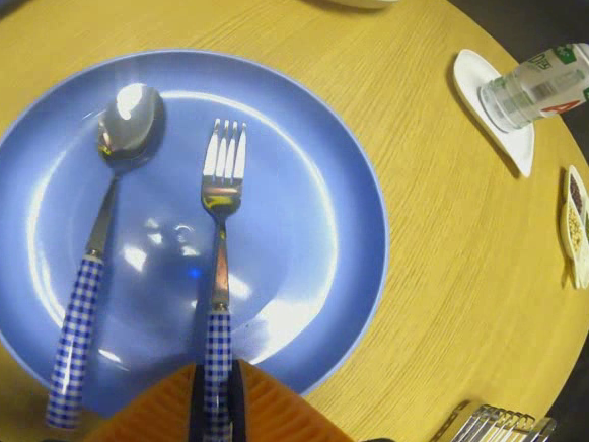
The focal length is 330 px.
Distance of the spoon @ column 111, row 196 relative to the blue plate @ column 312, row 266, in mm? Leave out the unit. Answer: 109
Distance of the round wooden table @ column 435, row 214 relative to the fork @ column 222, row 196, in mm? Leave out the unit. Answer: 157
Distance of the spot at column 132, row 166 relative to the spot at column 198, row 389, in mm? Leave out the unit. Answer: 124
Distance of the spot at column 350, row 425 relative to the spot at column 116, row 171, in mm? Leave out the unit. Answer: 225
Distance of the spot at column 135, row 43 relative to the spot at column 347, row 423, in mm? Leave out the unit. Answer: 322
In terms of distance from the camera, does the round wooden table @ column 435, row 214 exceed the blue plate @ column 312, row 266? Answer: Yes.
